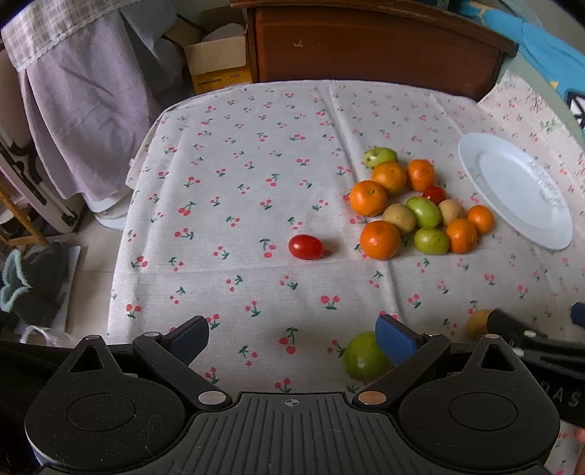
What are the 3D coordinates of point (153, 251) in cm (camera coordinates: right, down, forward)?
(-12.1, -0.1, 21.6)

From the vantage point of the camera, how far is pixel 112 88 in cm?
35.8

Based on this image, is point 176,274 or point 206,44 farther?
point 206,44

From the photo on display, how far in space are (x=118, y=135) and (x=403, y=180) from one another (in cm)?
53.4

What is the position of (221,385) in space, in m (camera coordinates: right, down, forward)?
(-0.048, 0.088, 0.162)

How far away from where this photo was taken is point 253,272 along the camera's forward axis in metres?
0.206

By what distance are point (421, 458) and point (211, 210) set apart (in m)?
0.240

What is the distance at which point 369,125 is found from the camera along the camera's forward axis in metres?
0.315

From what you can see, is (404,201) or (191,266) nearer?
(191,266)

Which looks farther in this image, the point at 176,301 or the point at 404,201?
the point at 404,201

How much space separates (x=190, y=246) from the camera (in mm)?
219

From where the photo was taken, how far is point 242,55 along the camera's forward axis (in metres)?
0.430

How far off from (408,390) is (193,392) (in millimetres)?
58

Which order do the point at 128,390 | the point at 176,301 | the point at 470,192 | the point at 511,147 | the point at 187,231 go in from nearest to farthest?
the point at 128,390
the point at 176,301
the point at 187,231
the point at 470,192
the point at 511,147

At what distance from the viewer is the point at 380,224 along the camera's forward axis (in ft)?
0.662

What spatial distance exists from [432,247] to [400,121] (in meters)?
0.216

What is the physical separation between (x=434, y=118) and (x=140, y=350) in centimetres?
43.8

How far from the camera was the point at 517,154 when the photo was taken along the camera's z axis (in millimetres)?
292

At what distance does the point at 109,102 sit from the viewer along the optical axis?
377mm

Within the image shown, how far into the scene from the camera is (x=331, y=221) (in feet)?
0.766

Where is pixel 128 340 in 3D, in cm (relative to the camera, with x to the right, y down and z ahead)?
(-12.5, 6.7, 17.1)

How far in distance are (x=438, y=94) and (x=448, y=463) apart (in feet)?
1.712

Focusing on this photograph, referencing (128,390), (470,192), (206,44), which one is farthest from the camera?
(206,44)
